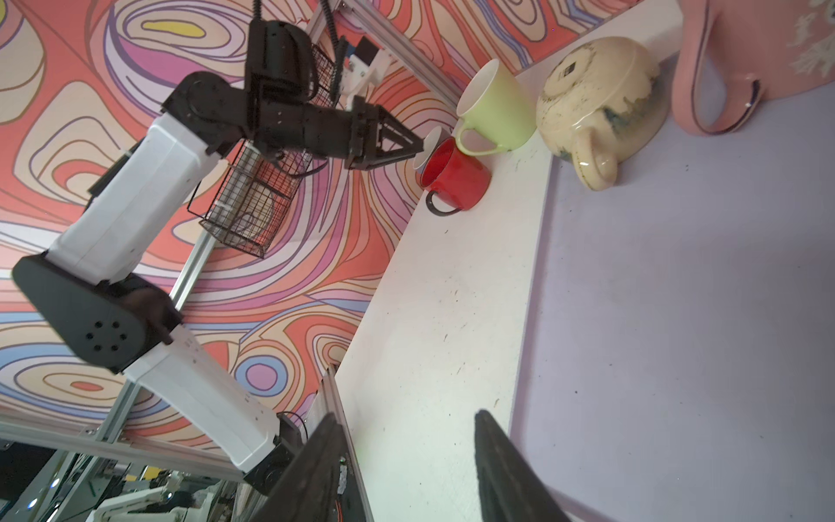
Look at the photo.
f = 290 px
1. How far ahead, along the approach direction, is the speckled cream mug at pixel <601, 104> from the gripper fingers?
0.214 m.
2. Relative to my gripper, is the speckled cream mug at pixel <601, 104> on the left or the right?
Right.
